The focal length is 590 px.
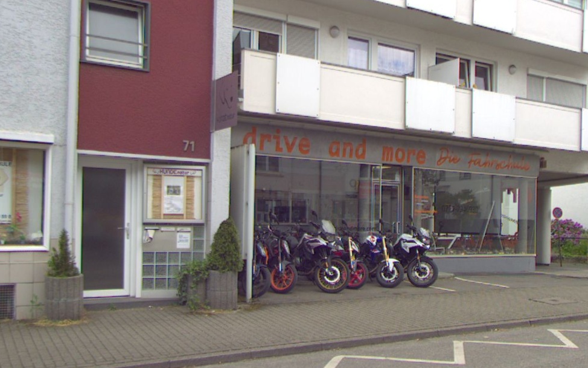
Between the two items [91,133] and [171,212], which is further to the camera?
[171,212]

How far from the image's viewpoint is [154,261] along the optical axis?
31.3 ft

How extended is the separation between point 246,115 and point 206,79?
3135 millimetres

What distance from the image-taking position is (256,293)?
986cm

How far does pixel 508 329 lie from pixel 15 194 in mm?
7260

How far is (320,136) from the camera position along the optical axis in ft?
45.5

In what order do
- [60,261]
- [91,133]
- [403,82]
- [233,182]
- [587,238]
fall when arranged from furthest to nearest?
[587,238] → [403,82] → [233,182] → [91,133] → [60,261]

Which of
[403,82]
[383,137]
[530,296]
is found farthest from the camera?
[383,137]

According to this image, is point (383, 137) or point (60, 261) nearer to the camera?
point (60, 261)

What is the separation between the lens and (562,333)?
8065mm

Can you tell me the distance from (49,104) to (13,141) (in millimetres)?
722

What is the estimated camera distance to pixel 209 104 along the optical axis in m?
9.68

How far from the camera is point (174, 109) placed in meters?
9.45

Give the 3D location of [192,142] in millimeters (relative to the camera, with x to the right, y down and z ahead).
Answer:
(-1638, -636, 9613)

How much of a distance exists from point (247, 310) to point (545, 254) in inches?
618

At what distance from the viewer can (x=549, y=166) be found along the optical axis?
2069 centimetres

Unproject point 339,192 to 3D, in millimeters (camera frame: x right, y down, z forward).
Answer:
(1601, 285, 21025)

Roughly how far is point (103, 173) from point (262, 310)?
5.44 meters

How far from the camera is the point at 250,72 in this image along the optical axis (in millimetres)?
11866

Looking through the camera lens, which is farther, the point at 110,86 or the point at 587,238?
the point at 587,238

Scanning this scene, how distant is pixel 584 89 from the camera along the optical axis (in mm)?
19377

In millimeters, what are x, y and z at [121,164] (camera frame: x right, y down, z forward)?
(-2745, -294, 9398)

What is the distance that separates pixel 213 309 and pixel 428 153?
893 centimetres
